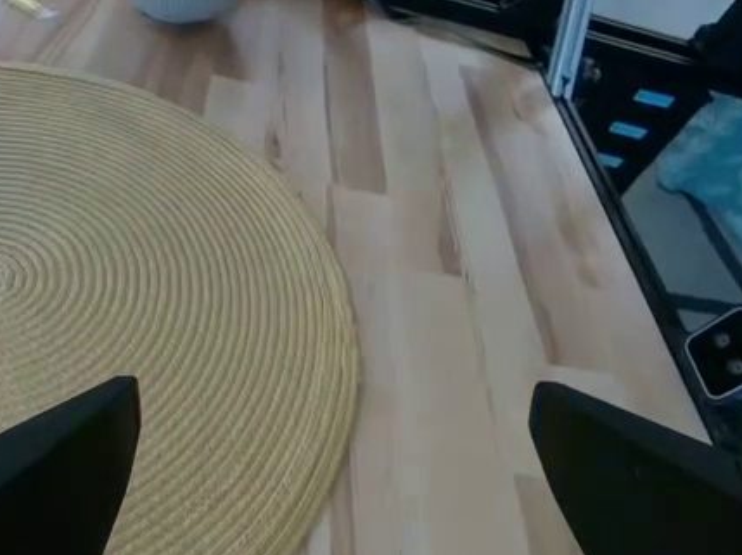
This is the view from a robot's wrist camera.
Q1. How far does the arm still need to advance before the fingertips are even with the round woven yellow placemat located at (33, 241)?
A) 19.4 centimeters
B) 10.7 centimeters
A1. A

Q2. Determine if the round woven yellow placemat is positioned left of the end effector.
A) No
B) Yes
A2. B

